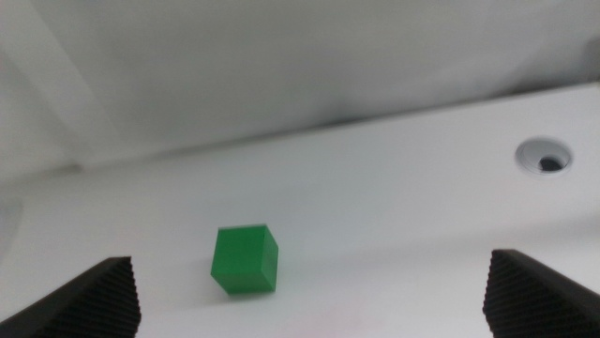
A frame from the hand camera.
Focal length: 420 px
Query: How far away along the pointing direction is the green cube from the gripper fingertips?
[A] 135 millimeters [B] 242 millimeters
Result: B
Query: Check: the green cube lies to the left of the end effector?
[A] No [B] Yes
Result: B
